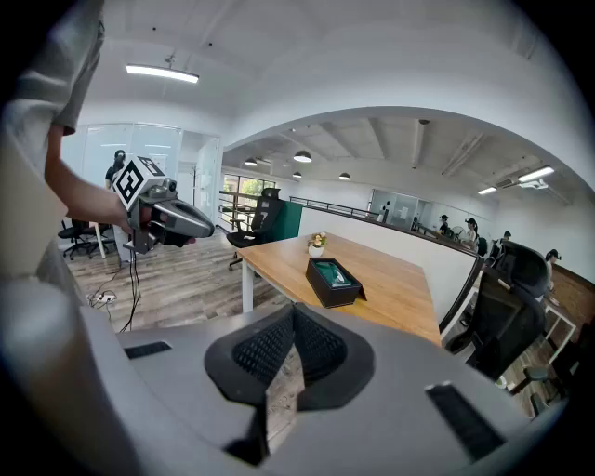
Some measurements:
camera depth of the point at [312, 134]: 429.4 cm
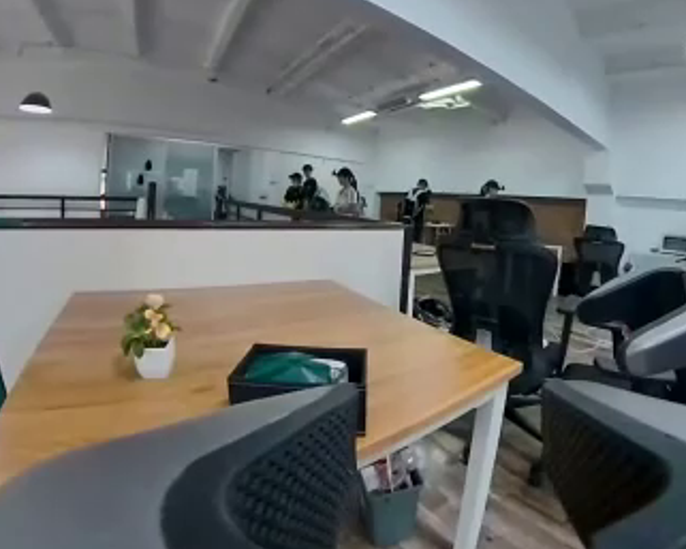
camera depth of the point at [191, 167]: 575.4 cm
